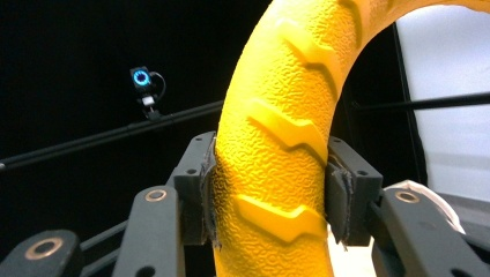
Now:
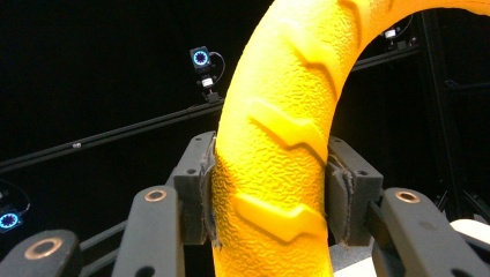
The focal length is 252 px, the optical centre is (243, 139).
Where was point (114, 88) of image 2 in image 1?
[46, 104]
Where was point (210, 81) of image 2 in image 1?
[151, 99]
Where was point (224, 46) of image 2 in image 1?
[165, 66]
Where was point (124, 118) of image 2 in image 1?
[57, 135]
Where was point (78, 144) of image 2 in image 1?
[1, 164]
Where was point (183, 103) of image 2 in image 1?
[122, 120]
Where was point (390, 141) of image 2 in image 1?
hidden
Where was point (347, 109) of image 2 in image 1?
hidden
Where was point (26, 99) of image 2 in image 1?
out of view
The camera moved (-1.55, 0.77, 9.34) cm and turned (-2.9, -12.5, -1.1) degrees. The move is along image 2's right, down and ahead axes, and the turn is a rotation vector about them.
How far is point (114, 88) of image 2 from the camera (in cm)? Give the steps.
Same point in image 1: (46, 104)
Lens distortion: small
Without the rotation = (46, 104) rotated by (2.9, 12.5, 1.1) degrees = (122, 93)
Parallax in x = 122 - 114 = 8 px, too small to triangulate
Depth ~ 100.0 cm
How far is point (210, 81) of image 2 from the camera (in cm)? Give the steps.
Same point in image 1: (151, 99)
Lens distortion: small
Without the rotation = (151, 99) rotated by (2.9, 12.5, 1.1) degrees = (210, 87)
Parallax in y = 87 - 81 = 6 px, too small to triangulate
Depth ~ 103.5 cm
